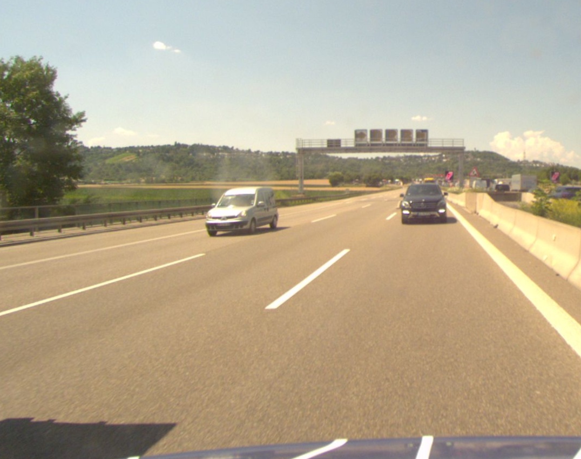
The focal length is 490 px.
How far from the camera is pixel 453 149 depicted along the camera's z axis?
188ft

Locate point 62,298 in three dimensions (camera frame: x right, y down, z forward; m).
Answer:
(-3.48, 1.09, 9.56)

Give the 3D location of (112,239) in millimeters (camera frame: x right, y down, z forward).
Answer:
(-6177, 287, 21139)

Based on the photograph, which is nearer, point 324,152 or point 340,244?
point 340,244

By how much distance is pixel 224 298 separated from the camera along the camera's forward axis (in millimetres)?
8473

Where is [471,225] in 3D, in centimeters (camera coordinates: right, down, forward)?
(711, -7, 1815)

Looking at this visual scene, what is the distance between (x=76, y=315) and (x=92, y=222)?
1583cm

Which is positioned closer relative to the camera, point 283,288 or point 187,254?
point 283,288

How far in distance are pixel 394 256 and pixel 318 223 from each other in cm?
1209

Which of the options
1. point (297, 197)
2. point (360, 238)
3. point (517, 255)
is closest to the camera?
point (517, 255)

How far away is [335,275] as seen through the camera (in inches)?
385

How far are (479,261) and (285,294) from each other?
170 inches

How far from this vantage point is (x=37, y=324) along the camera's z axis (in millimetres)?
7866

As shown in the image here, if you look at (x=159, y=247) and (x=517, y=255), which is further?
(x=159, y=247)

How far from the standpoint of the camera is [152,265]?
12988mm

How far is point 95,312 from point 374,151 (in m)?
55.2

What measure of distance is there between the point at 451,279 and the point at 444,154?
5568 cm

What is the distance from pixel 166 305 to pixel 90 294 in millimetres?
2030

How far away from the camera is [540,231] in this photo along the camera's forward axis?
31.9 feet

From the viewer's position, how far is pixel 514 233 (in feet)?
42.6

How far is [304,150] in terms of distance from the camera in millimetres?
62348

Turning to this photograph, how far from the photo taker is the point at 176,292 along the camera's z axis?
30.6ft

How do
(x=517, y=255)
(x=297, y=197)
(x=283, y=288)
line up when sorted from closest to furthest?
(x=283, y=288) → (x=517, y=255) → (x=297, y=197)
